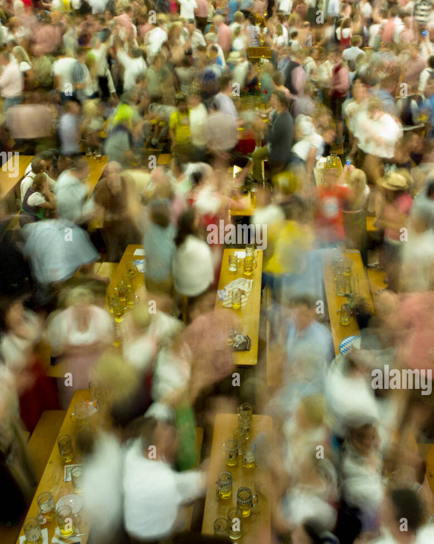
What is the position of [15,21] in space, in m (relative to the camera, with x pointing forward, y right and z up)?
(8.00, -2.55, 3.18)

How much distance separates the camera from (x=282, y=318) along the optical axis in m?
3.34

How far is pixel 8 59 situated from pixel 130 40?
1.39 meters

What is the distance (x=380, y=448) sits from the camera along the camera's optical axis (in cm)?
253

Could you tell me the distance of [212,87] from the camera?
606 centimetres

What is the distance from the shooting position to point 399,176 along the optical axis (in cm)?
420

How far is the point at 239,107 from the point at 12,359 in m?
4.16

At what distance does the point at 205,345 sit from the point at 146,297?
40 cm

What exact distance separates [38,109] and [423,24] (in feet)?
18.2

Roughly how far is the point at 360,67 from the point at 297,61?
70 centimetres

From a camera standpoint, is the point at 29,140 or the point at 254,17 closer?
the point at 29,140

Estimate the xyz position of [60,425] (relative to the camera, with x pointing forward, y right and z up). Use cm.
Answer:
(337, -83, -82)

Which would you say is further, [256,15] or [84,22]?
[256,15]

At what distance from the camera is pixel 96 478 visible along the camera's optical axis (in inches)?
97.2

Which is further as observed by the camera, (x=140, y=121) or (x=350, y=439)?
(x=140, y=121)

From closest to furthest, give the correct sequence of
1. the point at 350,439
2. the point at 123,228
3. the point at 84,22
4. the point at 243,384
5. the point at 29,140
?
the point at 350,439 < the point at 243,384 < the point at 123,228 < the point at 29,140 < the point at 84,22

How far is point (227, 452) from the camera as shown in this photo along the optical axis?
9.82ft

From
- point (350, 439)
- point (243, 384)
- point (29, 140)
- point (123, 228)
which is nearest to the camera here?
point (350, 439)

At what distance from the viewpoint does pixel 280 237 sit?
372 cm

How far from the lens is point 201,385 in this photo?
3.25 metres

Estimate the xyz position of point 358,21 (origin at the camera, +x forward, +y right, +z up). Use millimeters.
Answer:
(7680, 1753, 3111)

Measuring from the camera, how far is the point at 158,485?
7.86 feet

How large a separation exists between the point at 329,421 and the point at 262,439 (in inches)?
15.5
